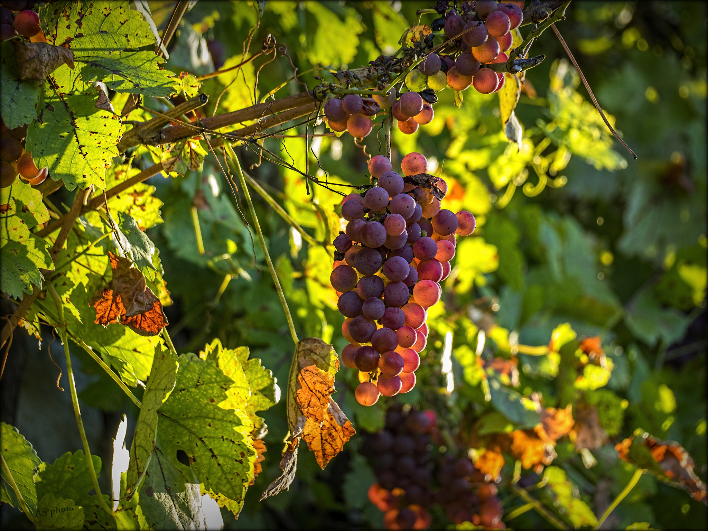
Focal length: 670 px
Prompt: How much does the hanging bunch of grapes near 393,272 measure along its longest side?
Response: 0.155 metres.

